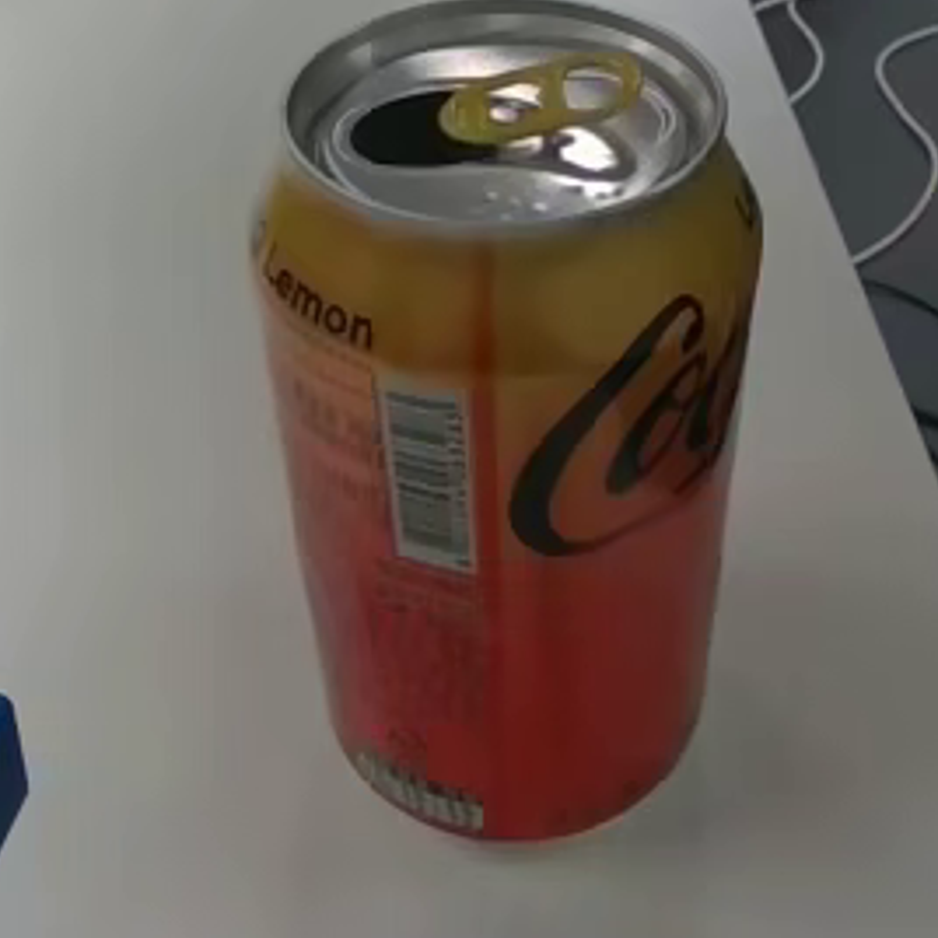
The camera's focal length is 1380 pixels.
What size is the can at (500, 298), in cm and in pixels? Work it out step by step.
True size ≈ 12.7 cm
Edges: (432, 820), (539, 1)
Size in the image = sqrt((539 - 432)^2 + (820 - 1)^2) = 826 px
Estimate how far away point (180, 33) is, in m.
0.444
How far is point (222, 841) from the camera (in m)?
0.226
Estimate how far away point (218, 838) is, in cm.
22.7
